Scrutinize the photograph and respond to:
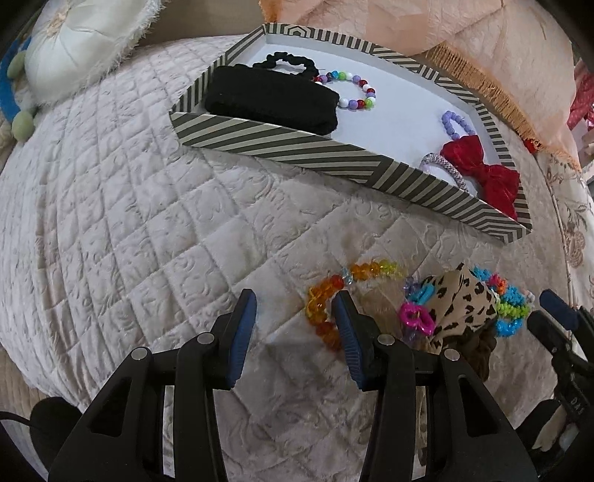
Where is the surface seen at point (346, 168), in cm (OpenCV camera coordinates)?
(3.5, -4.9, 14.4)

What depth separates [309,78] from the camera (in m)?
0.184

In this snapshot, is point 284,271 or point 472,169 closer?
point 284,271

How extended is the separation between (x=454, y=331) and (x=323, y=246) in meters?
0.096

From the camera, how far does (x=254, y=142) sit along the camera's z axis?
0.459 ft

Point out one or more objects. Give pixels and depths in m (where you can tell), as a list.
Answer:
- black folded band (273, 98)
- striped tray (281, 142): 0.134 m
- quilt (130, 222): 0.130 m
- orange-yellow bead bracelet (318, 303)

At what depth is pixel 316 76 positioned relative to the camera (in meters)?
0.192

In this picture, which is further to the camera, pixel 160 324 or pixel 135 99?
pixel 135 99

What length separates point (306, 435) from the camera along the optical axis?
0.318 ft

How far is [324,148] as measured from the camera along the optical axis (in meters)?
0.130

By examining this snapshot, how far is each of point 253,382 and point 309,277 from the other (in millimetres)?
68

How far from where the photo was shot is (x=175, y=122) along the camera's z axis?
0.423ft

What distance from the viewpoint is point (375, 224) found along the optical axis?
14.9 cm

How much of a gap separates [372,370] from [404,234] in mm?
110

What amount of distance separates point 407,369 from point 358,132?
7.02 inches

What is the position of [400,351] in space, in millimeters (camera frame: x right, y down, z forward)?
(38, 38, 69)

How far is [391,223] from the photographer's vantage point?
0.151 meters

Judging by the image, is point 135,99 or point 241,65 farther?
point 135,99
